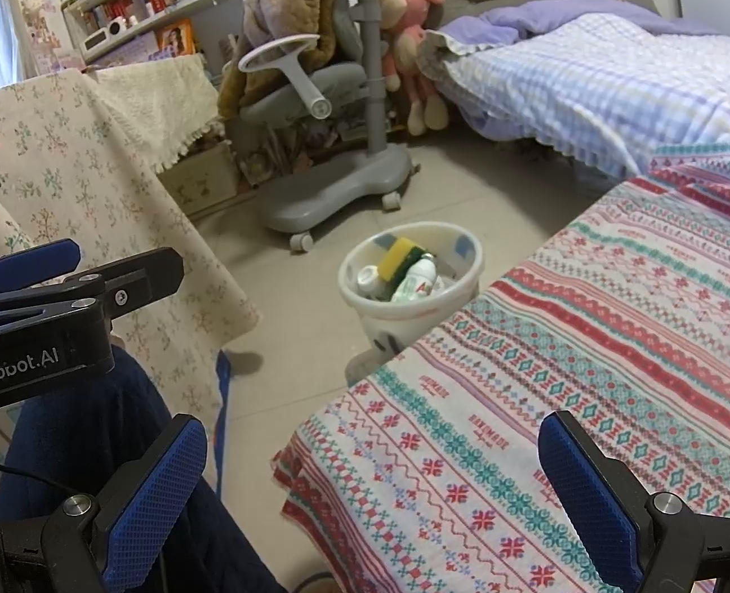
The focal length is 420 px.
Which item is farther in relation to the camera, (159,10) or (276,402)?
(159,10)

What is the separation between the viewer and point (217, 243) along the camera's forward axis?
1508 millimetres

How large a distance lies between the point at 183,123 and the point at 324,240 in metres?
0.58

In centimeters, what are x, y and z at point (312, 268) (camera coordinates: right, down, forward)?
(-15.0, -8.1, 120.0)

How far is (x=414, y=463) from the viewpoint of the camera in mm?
278

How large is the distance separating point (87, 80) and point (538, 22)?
1.46m

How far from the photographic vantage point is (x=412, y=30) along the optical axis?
1.43m

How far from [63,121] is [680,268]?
0.81 meters

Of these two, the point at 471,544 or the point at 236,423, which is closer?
the point at 471,544

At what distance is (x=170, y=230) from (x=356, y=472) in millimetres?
588

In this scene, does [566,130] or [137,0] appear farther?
[137,0]

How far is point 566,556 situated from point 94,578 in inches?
9.78

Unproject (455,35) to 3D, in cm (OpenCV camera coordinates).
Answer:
(32.2, -94.4, 128.0)

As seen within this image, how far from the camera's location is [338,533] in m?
0.27

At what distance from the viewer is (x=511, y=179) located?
4.311 ft

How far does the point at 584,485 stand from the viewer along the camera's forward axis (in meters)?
0.07

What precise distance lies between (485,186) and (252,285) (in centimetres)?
81.3

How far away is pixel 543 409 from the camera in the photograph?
0.28 m

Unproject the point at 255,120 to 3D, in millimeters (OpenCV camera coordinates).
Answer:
(-323, -514, 1128)

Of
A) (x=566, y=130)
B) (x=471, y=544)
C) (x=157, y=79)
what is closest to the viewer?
(x=471, y=544)

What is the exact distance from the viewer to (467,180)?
54.62 inches

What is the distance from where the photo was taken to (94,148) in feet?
1.77

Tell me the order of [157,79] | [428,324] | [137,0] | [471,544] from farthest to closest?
[137,0]
[157,79]
[428,324]
[471,544]
